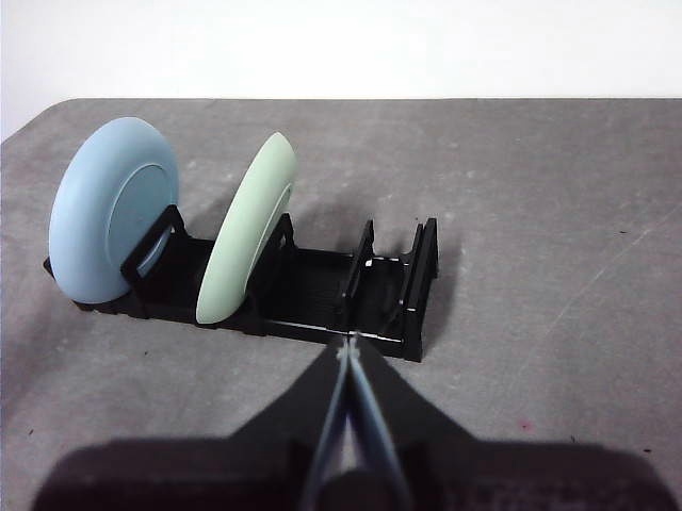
* **the blue plate length estimate:** 183 mm
